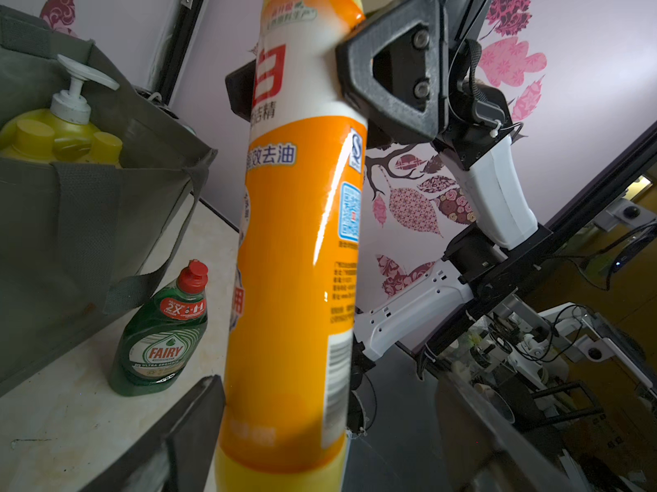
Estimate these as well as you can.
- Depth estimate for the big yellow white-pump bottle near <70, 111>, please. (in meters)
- It's roughly 0.330 m from the lens.
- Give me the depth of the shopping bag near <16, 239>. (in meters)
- I'd estimate 0.204 m.
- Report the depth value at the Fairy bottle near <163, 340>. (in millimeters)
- It's about 332 mm away.
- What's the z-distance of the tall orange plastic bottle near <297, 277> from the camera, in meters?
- Close to 0.094 m.
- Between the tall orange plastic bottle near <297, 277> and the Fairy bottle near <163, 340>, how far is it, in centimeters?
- Best guess: 31.8 cm.
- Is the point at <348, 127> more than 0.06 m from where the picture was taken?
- Yes.
